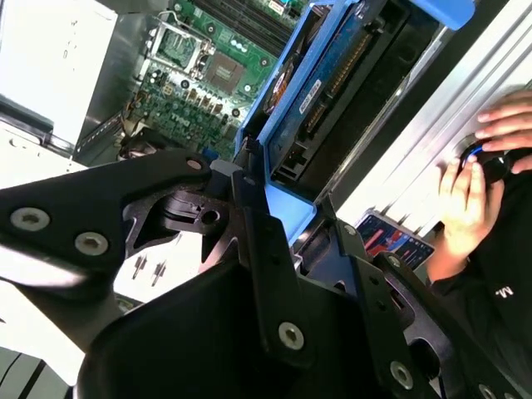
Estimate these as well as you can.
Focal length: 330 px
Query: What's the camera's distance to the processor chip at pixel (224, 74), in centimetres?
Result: The z-distance from the camera to the processor chip at pixel (224, 74) is 41.6cm.
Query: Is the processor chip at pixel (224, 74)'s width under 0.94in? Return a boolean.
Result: false
